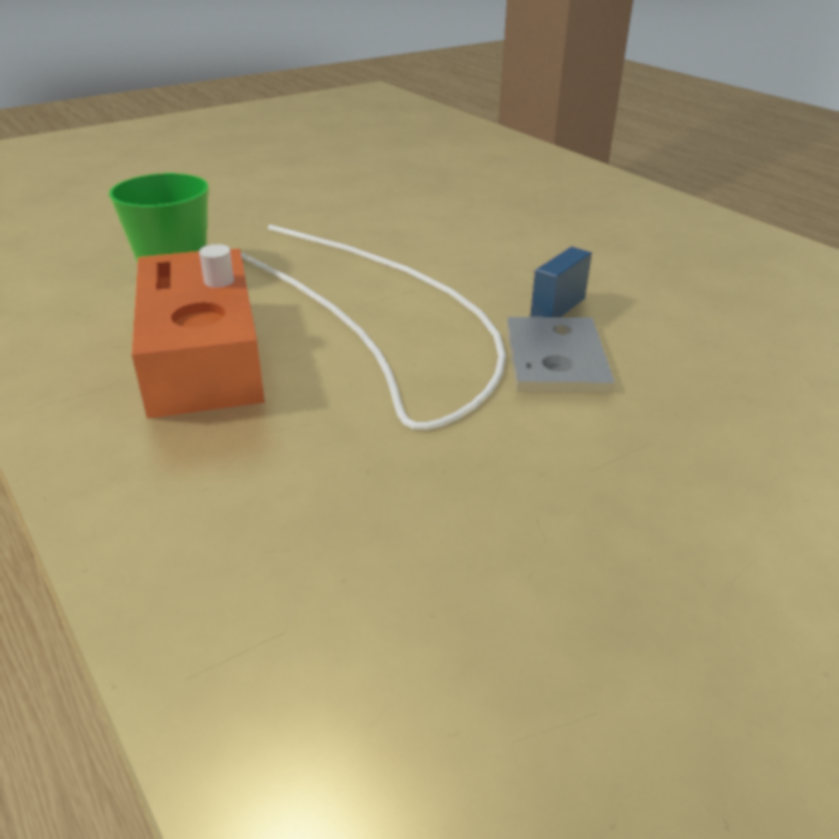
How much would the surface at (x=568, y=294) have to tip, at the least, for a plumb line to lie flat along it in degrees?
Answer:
0°
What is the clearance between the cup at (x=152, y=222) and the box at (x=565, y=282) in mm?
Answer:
293 millimeters
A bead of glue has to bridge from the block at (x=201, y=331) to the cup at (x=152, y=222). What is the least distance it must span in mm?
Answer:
47 millimeters
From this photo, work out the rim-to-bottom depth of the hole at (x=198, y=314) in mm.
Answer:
8 millimeters
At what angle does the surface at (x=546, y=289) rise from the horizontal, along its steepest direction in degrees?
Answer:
90°
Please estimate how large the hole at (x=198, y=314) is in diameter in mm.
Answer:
38 millimeters
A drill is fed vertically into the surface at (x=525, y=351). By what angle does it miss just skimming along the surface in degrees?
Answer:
90°
